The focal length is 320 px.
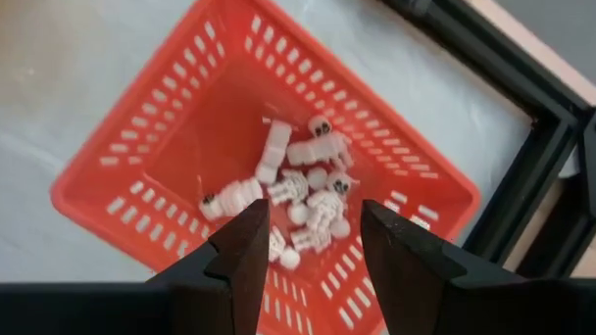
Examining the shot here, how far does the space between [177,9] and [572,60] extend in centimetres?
26.5

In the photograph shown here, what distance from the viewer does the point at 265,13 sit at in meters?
0.126

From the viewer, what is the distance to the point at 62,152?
0.166 m

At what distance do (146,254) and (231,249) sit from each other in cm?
7.5

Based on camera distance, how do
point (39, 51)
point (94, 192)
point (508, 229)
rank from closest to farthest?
point (94, 192), point (39, 51), point (508, 229)

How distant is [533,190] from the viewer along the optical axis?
0.212 metres

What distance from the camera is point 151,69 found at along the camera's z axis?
0.118 m

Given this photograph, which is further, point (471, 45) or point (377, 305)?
point (471, 45)

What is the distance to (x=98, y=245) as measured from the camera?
0.578ft

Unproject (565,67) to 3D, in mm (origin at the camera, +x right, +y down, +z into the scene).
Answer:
(187, -70, 224)

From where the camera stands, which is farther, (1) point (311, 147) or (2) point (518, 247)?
(2) point (518, 247)

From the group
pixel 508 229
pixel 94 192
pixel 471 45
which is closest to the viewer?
pixel 94 192

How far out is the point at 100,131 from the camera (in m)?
0.117

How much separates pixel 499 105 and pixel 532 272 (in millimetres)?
123

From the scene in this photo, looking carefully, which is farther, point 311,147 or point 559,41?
point 559,41

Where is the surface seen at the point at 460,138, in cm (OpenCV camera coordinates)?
(10.8, -1.9, 21.3)

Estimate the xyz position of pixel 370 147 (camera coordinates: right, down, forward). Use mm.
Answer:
(40, -11, 180)

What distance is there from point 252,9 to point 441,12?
0.378ft

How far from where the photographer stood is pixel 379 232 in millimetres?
89

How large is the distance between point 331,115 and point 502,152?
0.436ft

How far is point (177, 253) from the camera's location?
13.9 cm

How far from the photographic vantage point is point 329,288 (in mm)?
189
